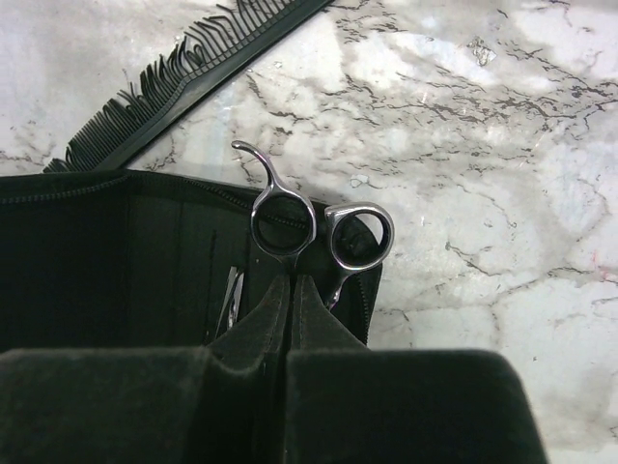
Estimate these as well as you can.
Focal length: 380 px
### Looking at this photo, what's the depth of the point at (353, 291) in centimeters? A rough figure will do. Return JSON.
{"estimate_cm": 15}

### Quick sanity check: the point at (30, 194) more than 6.1 cm out from the camera? Return JSON.
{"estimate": true}

### How far back from the lens is the point at (478, 304) in centimeters? A rough figure will do. Return JSON.
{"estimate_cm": 18}

### What's the depth of the point at (322, 79) in this frame in centimeters? A rough figure will do. Return JSON.
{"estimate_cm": 15}

### what is distance of the point at (508, 429) to the camera
Give it in centimeters. A rough figure will do. Return JSON.
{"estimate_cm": 3}

